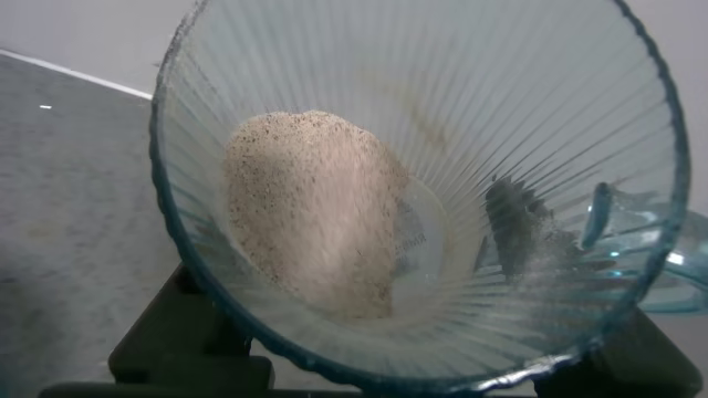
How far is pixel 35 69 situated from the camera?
10.99 inches

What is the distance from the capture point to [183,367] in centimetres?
6.4

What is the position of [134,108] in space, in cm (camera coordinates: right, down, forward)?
(-18.6, -8.0, 30.5)

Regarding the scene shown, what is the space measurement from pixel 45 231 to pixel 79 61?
0.482 feet

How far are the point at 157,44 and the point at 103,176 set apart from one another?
0.11 m

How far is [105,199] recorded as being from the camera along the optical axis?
256 millimetres

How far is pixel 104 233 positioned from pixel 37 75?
146mm

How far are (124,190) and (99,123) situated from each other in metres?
0.07

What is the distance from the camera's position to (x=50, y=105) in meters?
0.27

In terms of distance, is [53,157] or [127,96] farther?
[127,96]

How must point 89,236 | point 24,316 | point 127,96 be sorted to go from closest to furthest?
point 24,316, point 89,236, point 127,96

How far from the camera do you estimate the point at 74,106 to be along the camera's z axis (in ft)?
0.92

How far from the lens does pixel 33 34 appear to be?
0.27 meters

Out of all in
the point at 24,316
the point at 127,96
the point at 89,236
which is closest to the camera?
the point at 24,316

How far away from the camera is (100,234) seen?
9.56 inches

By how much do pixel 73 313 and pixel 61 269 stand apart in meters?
0.03

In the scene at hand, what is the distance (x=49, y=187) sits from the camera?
0.794 ft

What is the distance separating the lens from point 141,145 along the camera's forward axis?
0.29 meters

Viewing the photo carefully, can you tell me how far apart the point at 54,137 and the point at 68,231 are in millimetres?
78

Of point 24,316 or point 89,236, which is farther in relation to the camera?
point 89,236

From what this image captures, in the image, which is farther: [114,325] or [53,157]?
[53,157]

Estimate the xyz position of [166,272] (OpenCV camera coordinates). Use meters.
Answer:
(-0.131, 0.049, 0.253)

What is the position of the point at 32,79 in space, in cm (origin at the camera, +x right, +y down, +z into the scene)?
(-24.6, -9.6, 27.4)
